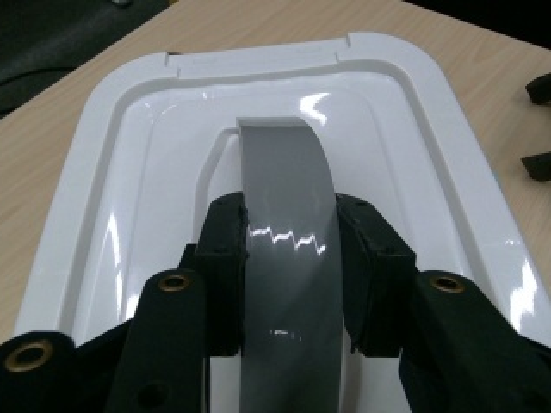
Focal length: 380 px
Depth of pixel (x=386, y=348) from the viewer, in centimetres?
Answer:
8.2 centimetres
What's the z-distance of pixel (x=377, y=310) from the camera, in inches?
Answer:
3.1 inches
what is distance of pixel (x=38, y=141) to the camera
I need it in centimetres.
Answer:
35.7 centimetres
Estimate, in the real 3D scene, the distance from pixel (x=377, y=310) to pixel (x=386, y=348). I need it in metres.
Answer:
0.010 metres
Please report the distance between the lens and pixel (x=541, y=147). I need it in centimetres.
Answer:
33.4 centimetres
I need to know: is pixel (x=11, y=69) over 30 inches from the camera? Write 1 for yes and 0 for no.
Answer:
1
